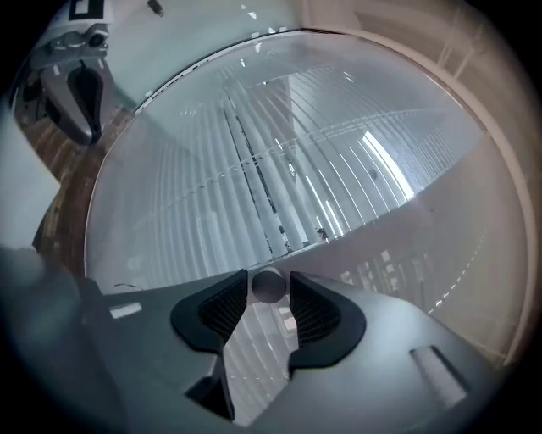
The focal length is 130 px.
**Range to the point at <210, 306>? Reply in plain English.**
In this image, the depth of the point at <210, 306> is roughly 0.055 meters.

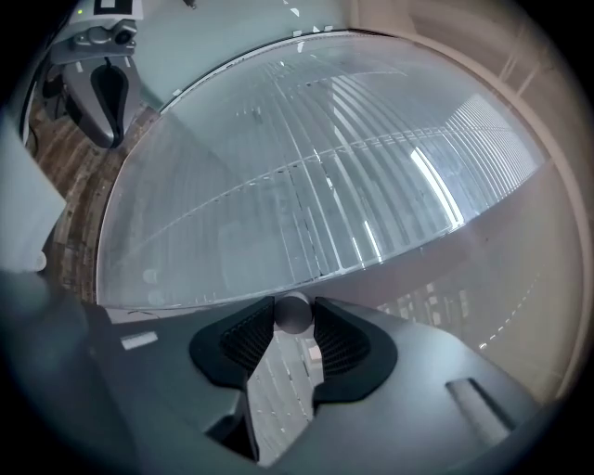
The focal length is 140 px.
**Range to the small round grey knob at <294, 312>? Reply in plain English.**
In this image, the depth of the small round grey knob at <294, 312> is roughly 0.096 meters.

